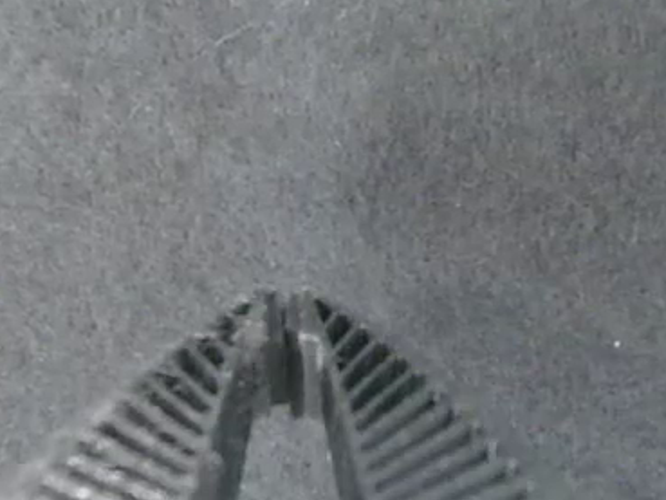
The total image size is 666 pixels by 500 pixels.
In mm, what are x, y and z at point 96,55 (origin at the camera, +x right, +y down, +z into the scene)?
(-43, -36, 149)

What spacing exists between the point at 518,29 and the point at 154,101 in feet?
0.215

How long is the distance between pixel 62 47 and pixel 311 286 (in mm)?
63

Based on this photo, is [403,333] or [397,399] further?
[403,333]

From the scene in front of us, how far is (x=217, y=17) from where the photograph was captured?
0.144 meters

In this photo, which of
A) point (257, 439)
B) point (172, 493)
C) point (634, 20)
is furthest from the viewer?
point (257, 439)

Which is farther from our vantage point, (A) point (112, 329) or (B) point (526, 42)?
(A) point (112, 329)

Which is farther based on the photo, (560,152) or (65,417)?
(65,417)

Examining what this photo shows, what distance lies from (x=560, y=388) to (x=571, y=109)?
4.8 cm

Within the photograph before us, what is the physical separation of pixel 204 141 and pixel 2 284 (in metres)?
0.050

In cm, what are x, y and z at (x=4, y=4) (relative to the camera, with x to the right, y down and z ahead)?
(-6.1, -4.5, 15.1)

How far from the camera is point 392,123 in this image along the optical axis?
140 mm

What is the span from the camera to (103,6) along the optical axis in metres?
0.147

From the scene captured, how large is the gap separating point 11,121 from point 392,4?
0.074 metres

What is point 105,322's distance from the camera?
0.156m

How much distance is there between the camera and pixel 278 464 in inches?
6.04

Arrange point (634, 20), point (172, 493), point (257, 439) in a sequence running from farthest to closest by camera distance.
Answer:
point (257, 439)
point (634, 20)
point (172, 493)

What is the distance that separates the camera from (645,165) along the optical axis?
0.134 m

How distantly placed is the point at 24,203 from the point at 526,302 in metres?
0.094

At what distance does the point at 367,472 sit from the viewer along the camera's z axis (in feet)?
0.312

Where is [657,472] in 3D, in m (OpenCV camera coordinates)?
(0.055, 0.037, 0.141)

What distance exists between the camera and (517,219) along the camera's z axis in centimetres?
13.9

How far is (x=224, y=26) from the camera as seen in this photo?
0.143m
